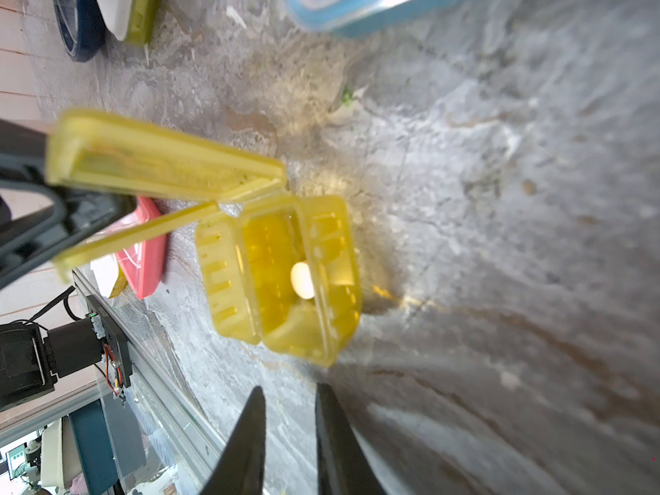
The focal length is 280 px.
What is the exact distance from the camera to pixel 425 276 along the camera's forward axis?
0.239 ft

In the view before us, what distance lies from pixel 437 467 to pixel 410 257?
56mm

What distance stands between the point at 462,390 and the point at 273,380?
0.268ft

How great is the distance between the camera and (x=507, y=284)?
6.3cm

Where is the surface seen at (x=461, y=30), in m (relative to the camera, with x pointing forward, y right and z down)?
(0.058, 0.026, -0.040)

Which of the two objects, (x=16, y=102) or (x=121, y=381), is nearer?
(x=121, y=381)

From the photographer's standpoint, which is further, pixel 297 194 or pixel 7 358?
pixel 7 358

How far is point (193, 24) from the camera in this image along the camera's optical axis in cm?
11.0

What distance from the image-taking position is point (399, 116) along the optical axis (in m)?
0.068

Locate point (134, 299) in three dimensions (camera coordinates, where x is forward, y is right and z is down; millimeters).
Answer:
(249, -192, 48)

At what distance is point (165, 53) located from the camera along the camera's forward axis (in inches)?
5.09

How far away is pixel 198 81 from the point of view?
11.6 centimetres

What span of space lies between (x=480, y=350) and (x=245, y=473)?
0.059 metres

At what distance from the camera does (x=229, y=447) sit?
6.5 cm

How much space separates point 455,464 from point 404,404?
0.65 inches

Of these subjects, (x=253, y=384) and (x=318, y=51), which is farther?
(x=253, y=384)

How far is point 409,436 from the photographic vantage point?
3.37 inches

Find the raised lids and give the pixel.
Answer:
(166, 158)
